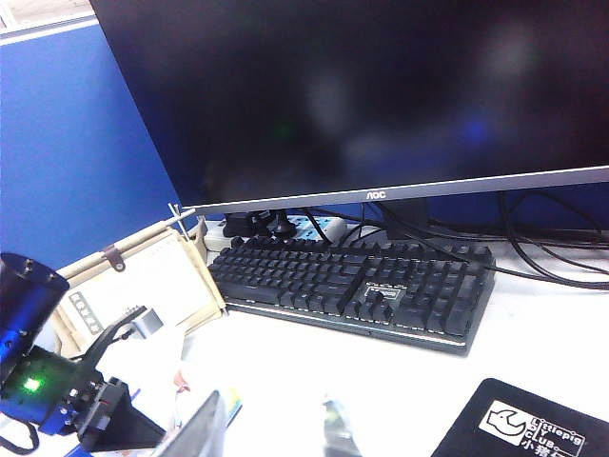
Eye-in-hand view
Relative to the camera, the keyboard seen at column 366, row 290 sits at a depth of 52.5 centimetres.
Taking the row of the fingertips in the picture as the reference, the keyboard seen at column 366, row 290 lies above it.
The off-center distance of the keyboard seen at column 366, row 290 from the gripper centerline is 7.1 centimetres to the right.
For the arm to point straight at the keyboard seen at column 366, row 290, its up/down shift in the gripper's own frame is 25.9 centimetres down.
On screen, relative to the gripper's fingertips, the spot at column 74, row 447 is lower.
